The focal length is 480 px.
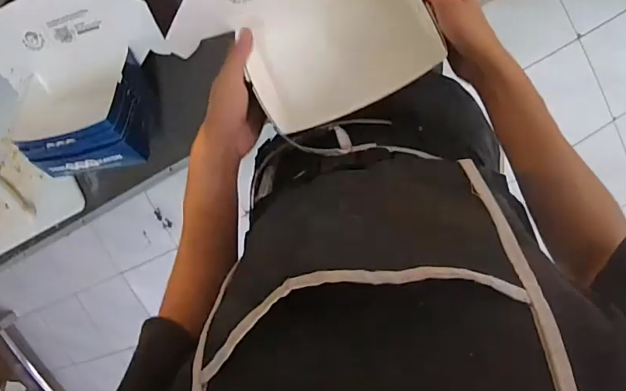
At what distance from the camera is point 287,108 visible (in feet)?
1.770

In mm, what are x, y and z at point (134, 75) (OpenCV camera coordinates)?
(-233, -144, 571)

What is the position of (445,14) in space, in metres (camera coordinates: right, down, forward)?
(0.121, -0.163, 0.400)

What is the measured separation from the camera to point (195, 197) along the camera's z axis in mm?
446

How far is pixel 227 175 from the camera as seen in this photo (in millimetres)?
460

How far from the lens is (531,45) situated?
4.179ft

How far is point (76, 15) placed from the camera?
532 millimetres

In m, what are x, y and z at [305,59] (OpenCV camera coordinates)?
(-0.009, -0.153, 0.523)

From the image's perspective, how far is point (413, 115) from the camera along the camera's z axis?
0.483 m

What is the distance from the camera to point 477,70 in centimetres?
40.3

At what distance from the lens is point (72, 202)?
71.9 cm

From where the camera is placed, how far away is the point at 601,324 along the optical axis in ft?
0.697
